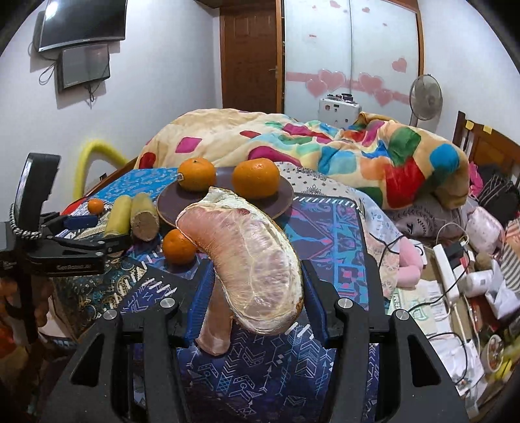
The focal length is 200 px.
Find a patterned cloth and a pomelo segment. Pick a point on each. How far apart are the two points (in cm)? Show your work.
Patterned cloth: pixel (260, 374), depth ≈ 11.1 cm
Pomelo segment: pixel (253, 260), depth ≈ 11.2 cm
Difference in the image plane ≈ 8.8 cm
Depth difference = 11.2 - 11.1 = 0.1 cm
Total distance = √(difference in the image plane² + depth difference²) = √(8.8² + 0.1²) = 8.8 cm
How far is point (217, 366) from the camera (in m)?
0.115
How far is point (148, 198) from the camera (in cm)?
24.6
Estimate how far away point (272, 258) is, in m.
0.111
